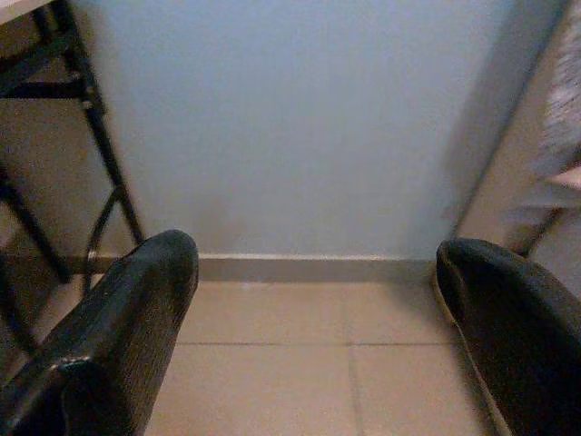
> What's the z-distance of pixel x=563, y=42 from the camera?
approximately 54.5 centimeters
> How much further away from here is pixel x=374, y=74 than pixel x=523, y=279?
approximately 55.2 centimeters
> Tell which is farther away: pixel x=55, y=270 or pixel x=270, y=123.
pixel x=55, y=270
> Is pixel x=183, y=57 farther from the camera than pixel x=399, y=206, or is it the other way around?
pixel x=399, y=206
